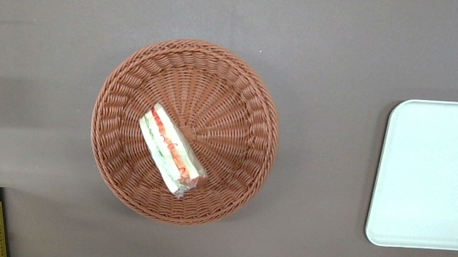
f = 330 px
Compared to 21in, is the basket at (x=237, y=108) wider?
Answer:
no
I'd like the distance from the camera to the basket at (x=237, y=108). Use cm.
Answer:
The camera is 54.9cm from the basket at (x=237, y=108).
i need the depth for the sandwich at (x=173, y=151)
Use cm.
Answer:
About 48.8cm.
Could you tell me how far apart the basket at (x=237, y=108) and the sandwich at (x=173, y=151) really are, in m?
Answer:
Somewhere around 0.143m.
